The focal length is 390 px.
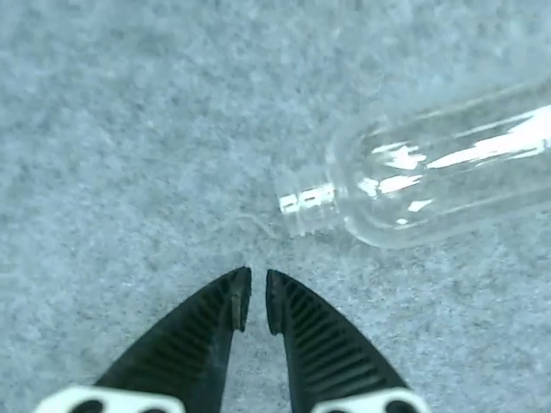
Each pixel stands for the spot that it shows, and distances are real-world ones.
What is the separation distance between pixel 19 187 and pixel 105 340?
0.062 meters

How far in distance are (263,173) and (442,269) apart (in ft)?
0.252

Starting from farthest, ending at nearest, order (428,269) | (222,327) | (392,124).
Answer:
(428,269)
(392,124)
(222,327)

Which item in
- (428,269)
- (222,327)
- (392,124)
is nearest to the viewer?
(222,327)

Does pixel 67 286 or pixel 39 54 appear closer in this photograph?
pixel 39 54

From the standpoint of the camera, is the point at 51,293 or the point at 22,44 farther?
the point at 51,293

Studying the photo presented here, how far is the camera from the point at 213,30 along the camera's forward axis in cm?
11.0

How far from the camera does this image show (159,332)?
94mm

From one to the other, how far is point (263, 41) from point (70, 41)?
54mm

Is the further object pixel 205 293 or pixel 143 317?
pixel 143 317

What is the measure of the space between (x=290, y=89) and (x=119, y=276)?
0.283 feet

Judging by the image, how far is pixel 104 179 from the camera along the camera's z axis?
0.123 meters

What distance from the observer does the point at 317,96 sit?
119mm

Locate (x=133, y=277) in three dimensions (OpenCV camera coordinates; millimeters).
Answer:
(-53, 25, 136)

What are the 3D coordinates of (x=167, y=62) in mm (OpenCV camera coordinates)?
(-34, -42, 112)

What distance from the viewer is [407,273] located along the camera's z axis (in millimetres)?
145

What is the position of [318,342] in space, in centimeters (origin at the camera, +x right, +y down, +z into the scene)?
(0.8, 3.3, 9.6)

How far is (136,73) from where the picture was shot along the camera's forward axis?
4.43 inches

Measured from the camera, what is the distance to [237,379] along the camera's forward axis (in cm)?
15.7

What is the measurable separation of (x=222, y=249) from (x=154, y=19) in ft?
0.242

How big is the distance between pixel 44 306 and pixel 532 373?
197 millimetres

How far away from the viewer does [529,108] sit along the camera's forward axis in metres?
0.126

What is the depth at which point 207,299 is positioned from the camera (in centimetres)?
10.8
